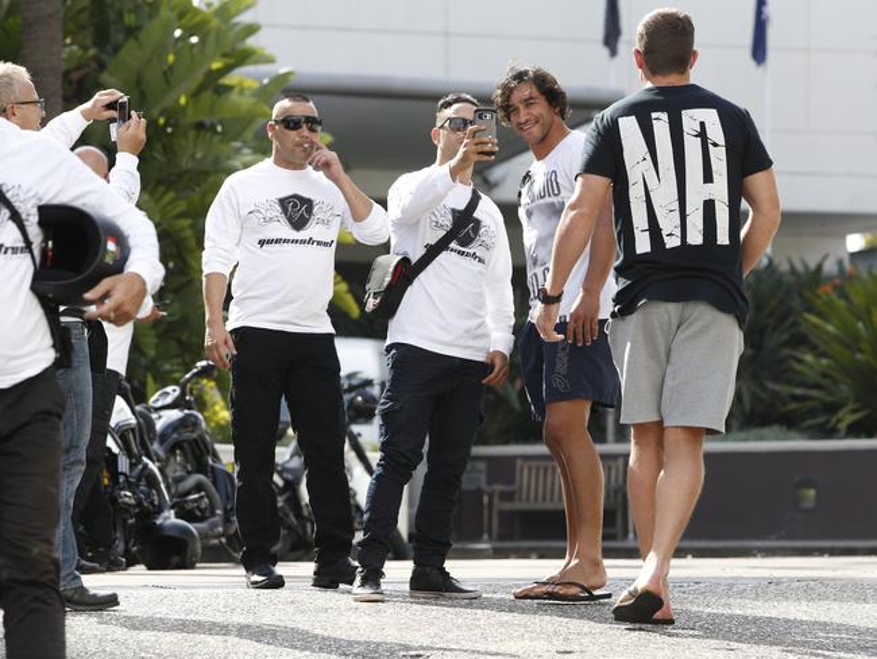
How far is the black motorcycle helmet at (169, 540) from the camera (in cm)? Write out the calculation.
Opposite edges: (138, 543), (200, 543)
Physical size ~ 33.8 cm
Apparent size = 200 - 138 = 62 px
Focal length ~ 3790 px
Depth = focal length * physical size / apparent size = 3790 * 33.8 / 62 = 2066.2 cm
